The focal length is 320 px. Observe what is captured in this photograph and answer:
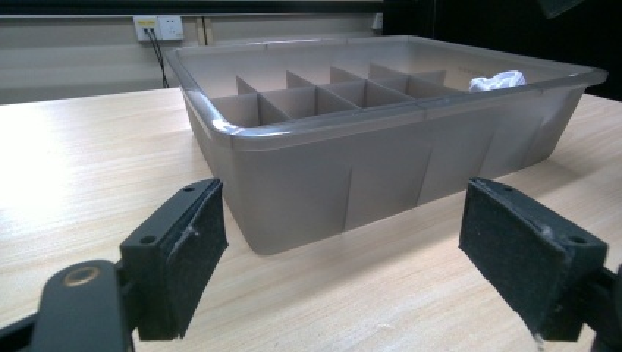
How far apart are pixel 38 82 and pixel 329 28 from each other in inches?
44.21

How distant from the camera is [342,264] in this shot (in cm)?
17.6

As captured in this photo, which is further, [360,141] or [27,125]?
[27,125]

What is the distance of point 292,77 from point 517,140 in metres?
0.216

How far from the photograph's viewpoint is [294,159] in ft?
0.492

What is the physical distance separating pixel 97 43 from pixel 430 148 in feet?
4.362

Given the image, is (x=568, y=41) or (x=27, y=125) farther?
(x=568, y=41)

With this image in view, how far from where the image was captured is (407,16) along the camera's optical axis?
52.00 inches

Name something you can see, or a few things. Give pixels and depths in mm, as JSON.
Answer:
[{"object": "bin", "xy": [352, 182], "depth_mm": 176}, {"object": "cloth", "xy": [498, 79], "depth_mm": 281}]

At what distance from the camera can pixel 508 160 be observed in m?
0.240

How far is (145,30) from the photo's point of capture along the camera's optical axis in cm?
118.4

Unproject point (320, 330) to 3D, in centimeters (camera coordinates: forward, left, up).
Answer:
(14.2, -0.4, -6.9)

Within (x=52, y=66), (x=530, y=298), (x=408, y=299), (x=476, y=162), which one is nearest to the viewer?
(x=530, y=298)

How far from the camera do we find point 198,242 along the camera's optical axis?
0.078 m

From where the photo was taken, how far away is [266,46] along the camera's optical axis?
339mm

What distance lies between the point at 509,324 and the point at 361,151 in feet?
0.348

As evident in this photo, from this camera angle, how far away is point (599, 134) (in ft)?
1.121

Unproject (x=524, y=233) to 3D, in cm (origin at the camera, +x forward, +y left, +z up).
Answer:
(7.0, -4.7, -1.3)
